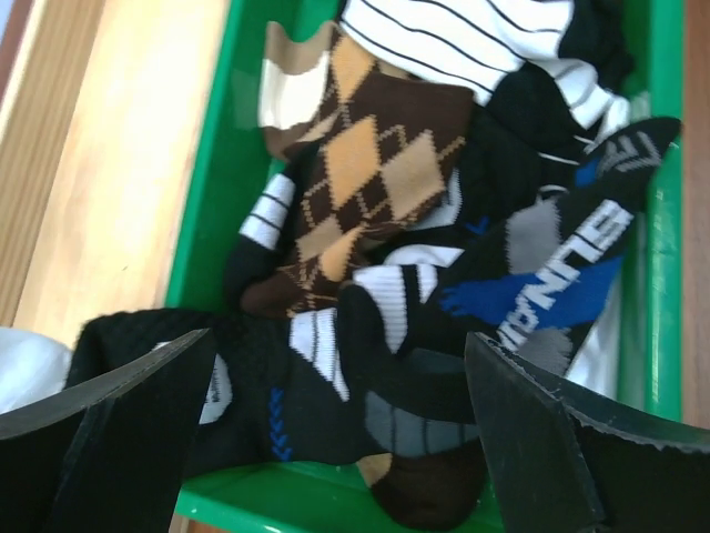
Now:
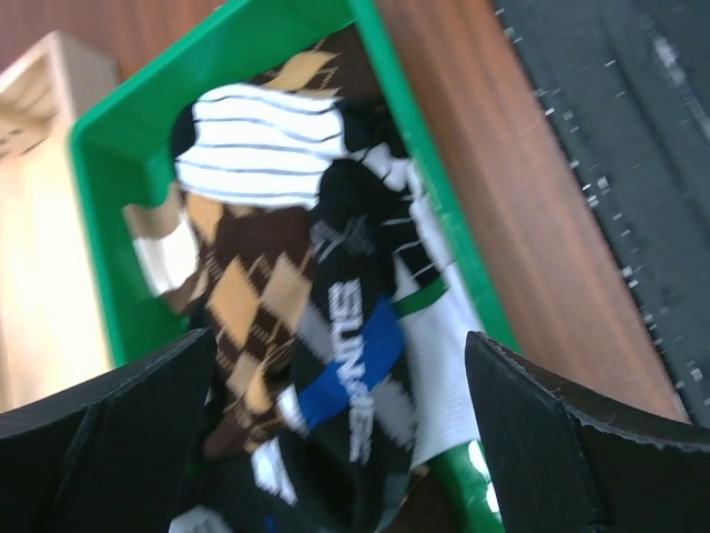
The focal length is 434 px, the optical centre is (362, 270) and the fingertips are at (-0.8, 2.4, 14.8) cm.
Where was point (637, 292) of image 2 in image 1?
out of view
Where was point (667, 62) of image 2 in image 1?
out of view
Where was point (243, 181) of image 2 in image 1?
[415, 43]
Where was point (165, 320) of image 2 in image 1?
[259, 155]
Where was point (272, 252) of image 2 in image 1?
[415, 126]
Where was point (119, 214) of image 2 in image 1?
[263, 25]
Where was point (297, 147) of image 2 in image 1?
[494, 34]
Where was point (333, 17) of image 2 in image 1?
out of view
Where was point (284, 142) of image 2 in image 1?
[484, 22]
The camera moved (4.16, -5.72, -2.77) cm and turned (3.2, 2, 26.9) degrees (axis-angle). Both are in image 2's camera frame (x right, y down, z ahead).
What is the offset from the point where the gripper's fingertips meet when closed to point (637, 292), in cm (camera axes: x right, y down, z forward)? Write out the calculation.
Same point in image 1: out of view, so can't triangulate
Depth by eye ≈ 22.3 cm
Right of the camera ≈ 14.3 cm
Down from the camera ≈ 1.2 cm
Offset = (right, down, depth) - fingertips = (14.3, 1.2, 22.3) - (-0.8, 2.4, 14.8) = (15.1, -1.2, 7.5) cm
Between the fingers? no
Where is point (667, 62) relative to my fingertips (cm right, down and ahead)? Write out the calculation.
Same point in image 1: out of view, so can't triangulate
Depth by eye ≈ 22.2 cm
Right of the camera ≈ 15.8 cm
Down from the camera ≈ -10.8 cm
Offset = (right, down, depth) - fingertips = (15.8, -10.8, 22.2) - (-0.8, 2.4, 14.8) = (16.6, -13.2, 7.4) cm
Between the fingers? no
